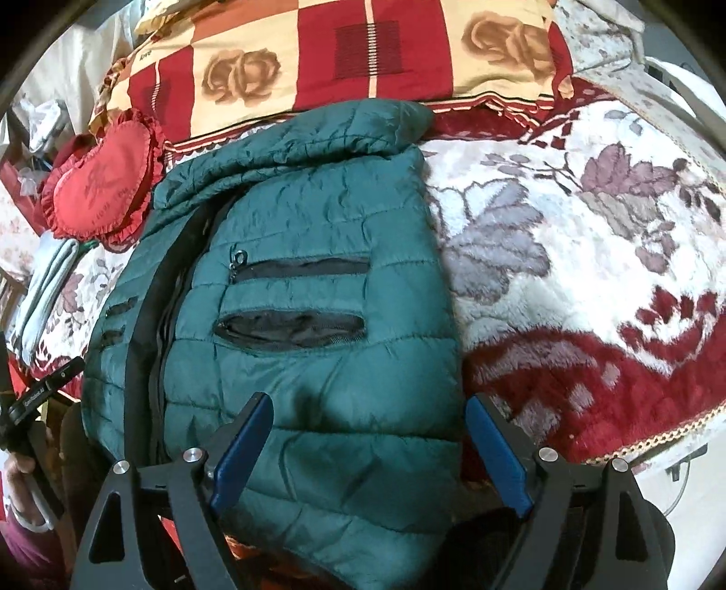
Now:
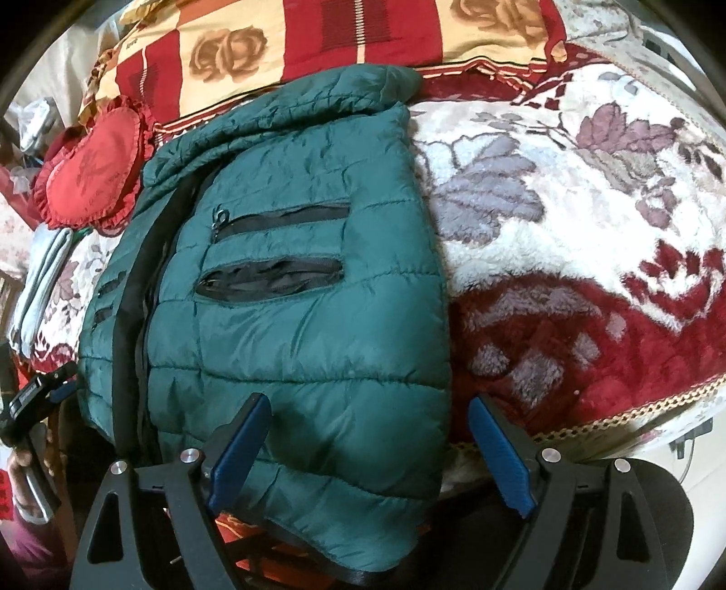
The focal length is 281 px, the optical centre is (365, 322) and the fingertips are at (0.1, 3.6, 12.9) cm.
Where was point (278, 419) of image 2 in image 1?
[303, 463]
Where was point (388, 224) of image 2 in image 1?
[408, 286]
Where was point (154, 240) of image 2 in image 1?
[168, 271]
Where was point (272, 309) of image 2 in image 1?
[297, 362]
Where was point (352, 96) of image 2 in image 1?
[368, 137]
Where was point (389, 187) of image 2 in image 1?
[408, 245]
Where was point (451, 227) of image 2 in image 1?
[464, 283]
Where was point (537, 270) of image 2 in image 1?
[541, 326]
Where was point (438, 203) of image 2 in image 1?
[451, 257]
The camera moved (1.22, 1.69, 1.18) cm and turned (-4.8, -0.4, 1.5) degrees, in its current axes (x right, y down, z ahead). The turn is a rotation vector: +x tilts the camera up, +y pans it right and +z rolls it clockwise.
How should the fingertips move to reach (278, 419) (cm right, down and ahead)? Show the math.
Match in image 1: (303, 463)
Lens distortion: large, but it has little effect on this depth
With the camera's turn undone = (303, 463) rotated by (4.8, 0.4, -1.5) degrees = (311, 436)
Shift in x = 311 − 278 = 33 px
Pixels from centre = 311 − 365 = -54 px
Depth = (focal length × move right − pixels from centre × move ahead) / shift = (281 × 1.22 − (-54) × 1.18) / 33 = (342.82 − (-63.72)) / 33 = 406.54 / 33 = 12.3 cm
Right of the camera ≈ -4.1 cm
Down from the camera ≈ 4.6 cm
Offset = (right, down, depth) − fingertips = (-4.1, 4.6, 12.3) − (0.1, 3.6, 12.9) = (-4.2, 1.0, -0.6) cm
Between the fingers? maybe
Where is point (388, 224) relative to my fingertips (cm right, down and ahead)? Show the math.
Match in image 1: (408, 286)
Lens distortion: too large to triangulate
Depth ≈ 13.6 cm
Right of the camera ≈ 1.2 cm
Down from the camera ≈ -4.9 cm
Offset = (right, down, depth) − fingertips = (1.2, -4.9, 13.6) − (0.1, 3.6, 12.9) = (1.1, -8.5, 0.7) cm
Between the fingers? no
